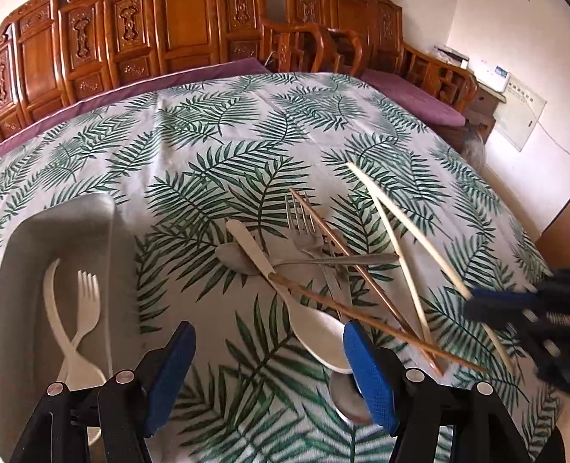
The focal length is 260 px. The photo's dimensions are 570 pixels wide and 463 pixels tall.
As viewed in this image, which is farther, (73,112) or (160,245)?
(73,112)

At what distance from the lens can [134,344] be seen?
13.7 cm

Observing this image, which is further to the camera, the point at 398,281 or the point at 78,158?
the point at 78,158

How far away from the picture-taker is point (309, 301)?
0.190 m

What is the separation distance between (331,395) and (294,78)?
1.921ft

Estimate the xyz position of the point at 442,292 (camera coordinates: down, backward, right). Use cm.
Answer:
(5.2, -20.7, 14.8)

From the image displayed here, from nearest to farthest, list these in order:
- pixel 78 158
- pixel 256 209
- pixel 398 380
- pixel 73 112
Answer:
pixel 398 380
pixel 256 209
pixel 78 158
pixel 73 112

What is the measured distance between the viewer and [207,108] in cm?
38.7

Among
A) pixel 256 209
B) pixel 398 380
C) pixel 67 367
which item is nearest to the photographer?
pixel 398 380

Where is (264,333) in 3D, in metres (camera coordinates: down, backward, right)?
(0.070, -0.171, -0.014)

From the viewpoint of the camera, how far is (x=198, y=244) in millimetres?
213

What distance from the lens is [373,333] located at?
0.582 feet

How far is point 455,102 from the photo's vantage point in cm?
98.2

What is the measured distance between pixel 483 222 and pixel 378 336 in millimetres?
251

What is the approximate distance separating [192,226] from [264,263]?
0.076 m

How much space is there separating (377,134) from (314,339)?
1.126ft

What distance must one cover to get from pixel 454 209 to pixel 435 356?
0.666ft

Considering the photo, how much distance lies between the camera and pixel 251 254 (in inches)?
8.15

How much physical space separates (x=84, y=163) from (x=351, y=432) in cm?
43.2

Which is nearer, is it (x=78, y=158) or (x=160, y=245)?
(x=160, y=245)

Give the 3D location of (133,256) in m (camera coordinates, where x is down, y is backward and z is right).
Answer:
(0.019, -0.191, -0.126)

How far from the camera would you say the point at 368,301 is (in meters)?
0.194

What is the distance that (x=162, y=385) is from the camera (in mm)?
69
